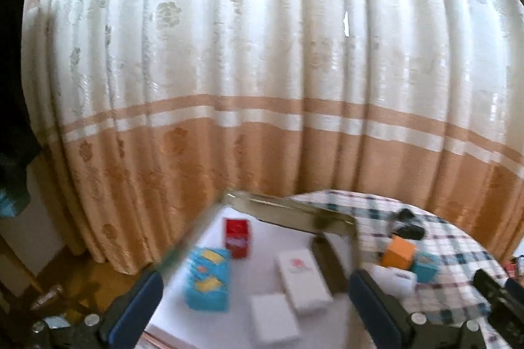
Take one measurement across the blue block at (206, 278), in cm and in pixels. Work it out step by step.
Actual size ≈ 4.0 cm
Endpoints: (187, 278), (229, 280)
Apparent size = √((229 − 187)² + (280 − 278)²) = 42 px
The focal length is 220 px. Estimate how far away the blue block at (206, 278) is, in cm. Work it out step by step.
Depth = focal length × actual size / apparent size = 220 × 4.0 / 42 = 21.0 cm
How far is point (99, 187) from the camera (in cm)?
67.6
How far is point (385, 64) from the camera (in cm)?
30.6
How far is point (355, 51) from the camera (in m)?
0.318
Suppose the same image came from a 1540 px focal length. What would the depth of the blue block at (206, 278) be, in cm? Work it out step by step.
Depth = focal length × actual size / apparent size = 1540 × 4.0 / 42 = 146.7 cm
